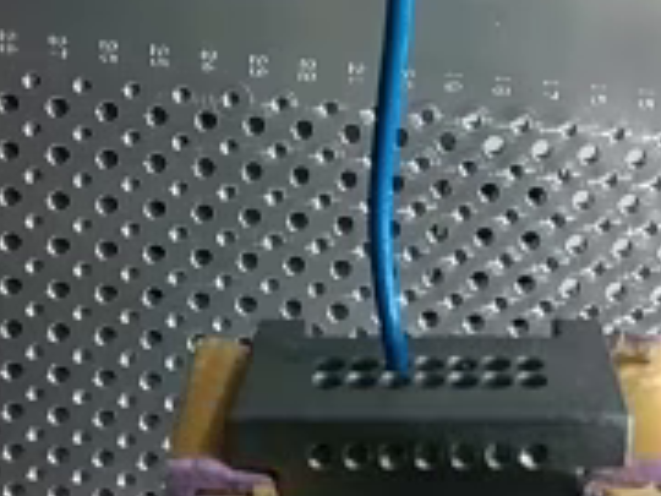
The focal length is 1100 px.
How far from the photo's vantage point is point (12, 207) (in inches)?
17.19

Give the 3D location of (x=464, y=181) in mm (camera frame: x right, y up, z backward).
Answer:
(52, 25, -422)

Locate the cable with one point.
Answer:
(387, 115)

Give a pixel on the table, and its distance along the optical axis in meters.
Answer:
(9,203), 0.438 meters

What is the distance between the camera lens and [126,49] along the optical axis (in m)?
0.42

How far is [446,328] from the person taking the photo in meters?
0.44

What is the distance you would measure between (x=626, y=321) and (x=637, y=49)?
4.26 inches

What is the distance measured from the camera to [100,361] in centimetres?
45.3

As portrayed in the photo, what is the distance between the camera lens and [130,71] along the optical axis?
41.8cm

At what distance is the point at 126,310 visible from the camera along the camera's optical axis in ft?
1.47

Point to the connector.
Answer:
(420, 424)

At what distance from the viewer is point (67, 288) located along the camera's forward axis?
44.9cm

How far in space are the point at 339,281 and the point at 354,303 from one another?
0.036ft

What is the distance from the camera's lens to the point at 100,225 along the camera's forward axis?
43.5 centimetres

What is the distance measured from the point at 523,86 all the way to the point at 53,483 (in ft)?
0.83

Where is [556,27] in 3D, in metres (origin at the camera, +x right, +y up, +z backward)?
(0.084, 0.082, -0.402)

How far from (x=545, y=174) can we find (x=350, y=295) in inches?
3.56
